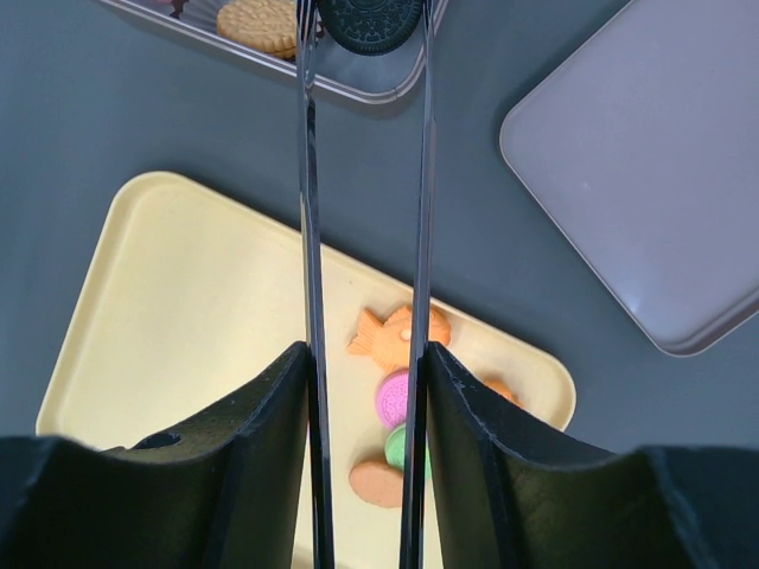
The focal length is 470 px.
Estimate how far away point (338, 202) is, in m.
0.280
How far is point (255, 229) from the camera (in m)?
0.282
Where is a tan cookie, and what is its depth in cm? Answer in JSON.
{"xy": [375, 480], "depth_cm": 30.1}
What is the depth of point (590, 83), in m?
0.259
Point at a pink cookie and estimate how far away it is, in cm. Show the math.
Position in the image: (391, 400)
Opposite edges: (391, 373), (391, 428)
Size in the image = 428 − 373 = 55 px
Real size ≈ 3.7 cm
Depth = focal length × real size ÷ size in the image = 470 × 3.7 ÷ 55 = 31.6 cm
